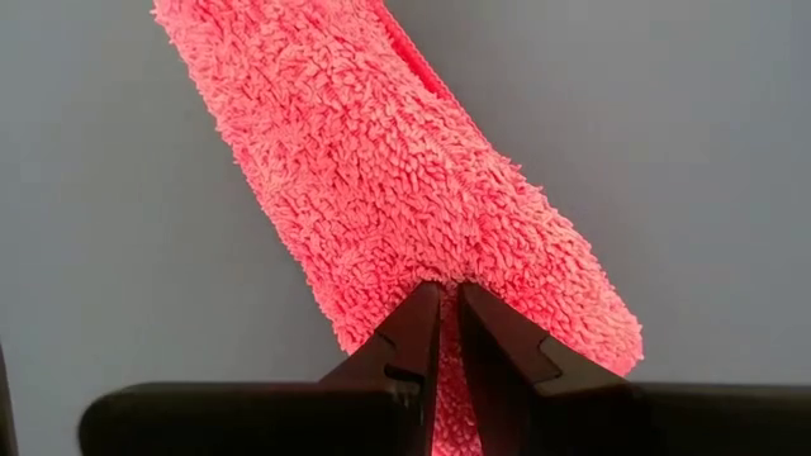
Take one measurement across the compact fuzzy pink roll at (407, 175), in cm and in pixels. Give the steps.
Actual span ~ 6.4 cm
Opposite edges: (290, 252), (478, 130)
Span in pixels = sqrt((478 - 290)**2 + (252 - 130)**2) = 224 px
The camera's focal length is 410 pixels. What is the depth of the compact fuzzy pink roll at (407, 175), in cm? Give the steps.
Distance = focal length * actual span / span in pixels = 410 * 6.4 / 224 = 11.7 cm
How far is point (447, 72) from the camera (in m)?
0.154
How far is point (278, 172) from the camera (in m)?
0.117
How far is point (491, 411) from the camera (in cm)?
8.0
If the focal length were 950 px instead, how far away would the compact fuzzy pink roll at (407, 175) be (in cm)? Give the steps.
Distance = focal length * actual span / span in pixels = 950 * 6.4 / 224 = 27.1 cm
